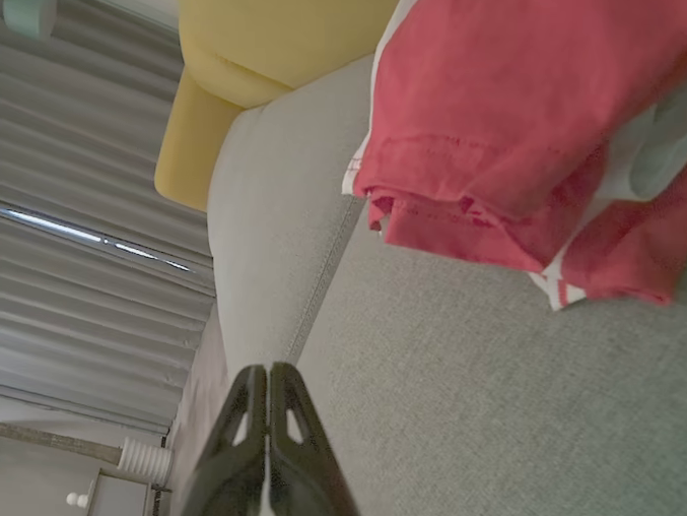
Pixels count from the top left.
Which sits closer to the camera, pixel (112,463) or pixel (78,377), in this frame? Closer: pixel (112,463)
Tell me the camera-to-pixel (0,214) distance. Approximately 11 feet.
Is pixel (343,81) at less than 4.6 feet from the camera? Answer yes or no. Yes
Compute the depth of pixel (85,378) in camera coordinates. That's 12 feet.
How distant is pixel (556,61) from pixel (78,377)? Just about 14 feet.
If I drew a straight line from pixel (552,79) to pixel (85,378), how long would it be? Around 14 feet.
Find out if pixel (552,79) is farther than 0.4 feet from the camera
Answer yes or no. Yes
